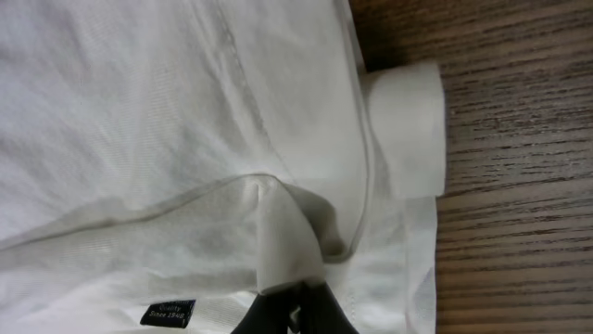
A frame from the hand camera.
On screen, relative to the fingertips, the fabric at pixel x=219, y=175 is higher.
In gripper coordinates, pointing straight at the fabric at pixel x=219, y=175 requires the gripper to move up.
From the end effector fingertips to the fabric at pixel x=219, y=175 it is 3.9 centimetres.
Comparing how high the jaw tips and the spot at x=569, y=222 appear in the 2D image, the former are lower.
